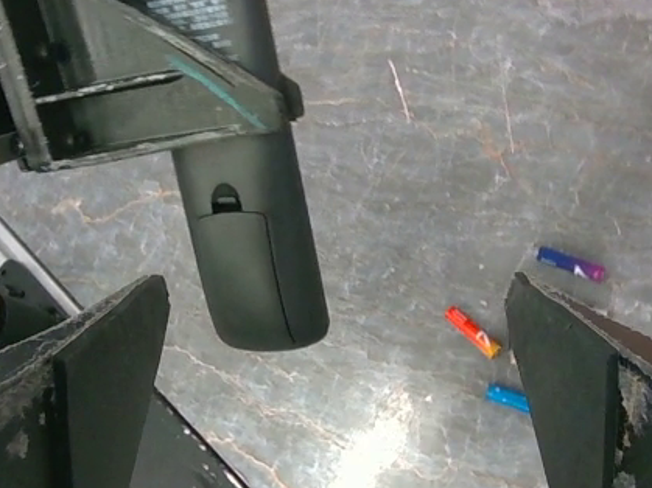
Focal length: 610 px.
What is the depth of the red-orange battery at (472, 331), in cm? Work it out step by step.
Physical span ≈ 4.3 cm
Endpoints: (447, 309), (497, 354)
Span in the image = √((497 − 447)² + (354 − 309)²) = 67 px
Distance from the camera = focal length × physical span ÷ span in the image = 610 × 4.3 ÷ 67 = 39.1 cm
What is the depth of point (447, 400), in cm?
39.5
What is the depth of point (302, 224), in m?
0.22
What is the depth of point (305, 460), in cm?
41.2
